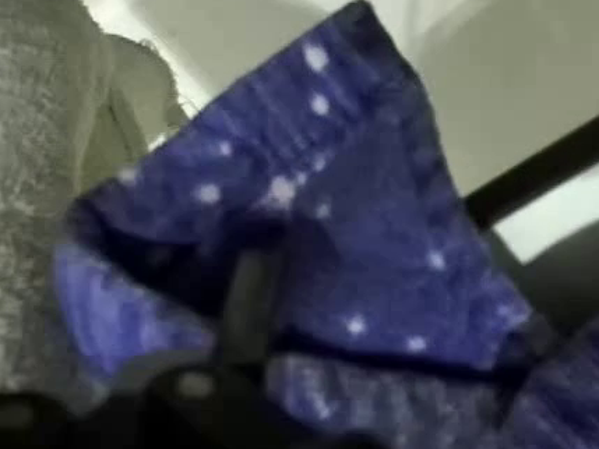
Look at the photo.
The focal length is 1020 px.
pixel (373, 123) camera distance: 165 mm.
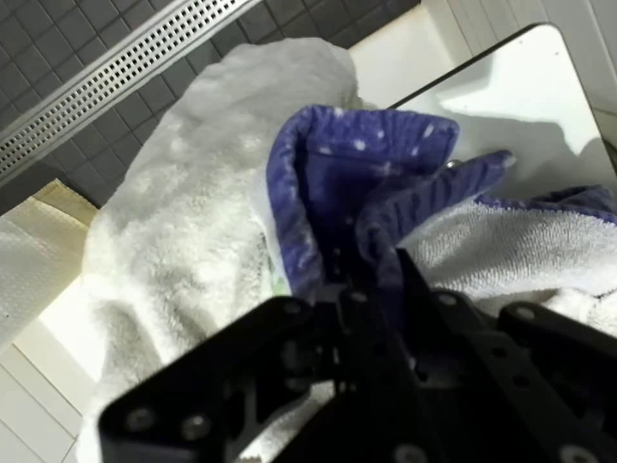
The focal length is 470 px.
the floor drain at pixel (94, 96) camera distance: 837 mm.
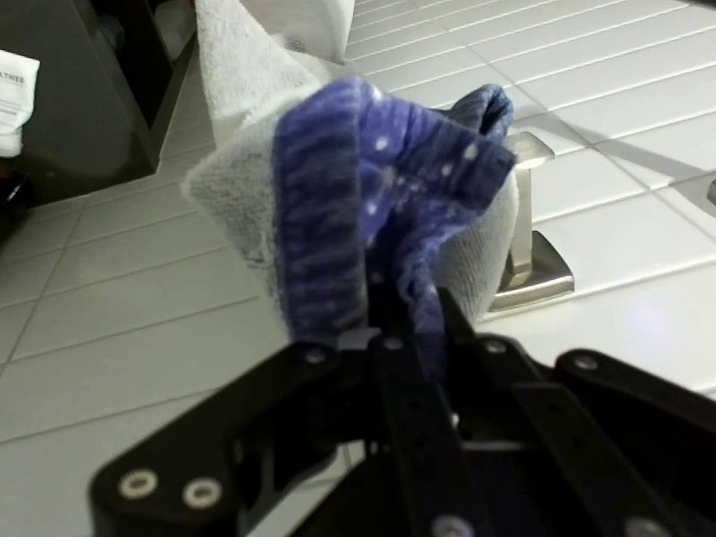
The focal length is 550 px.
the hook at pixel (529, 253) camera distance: 306 mm.
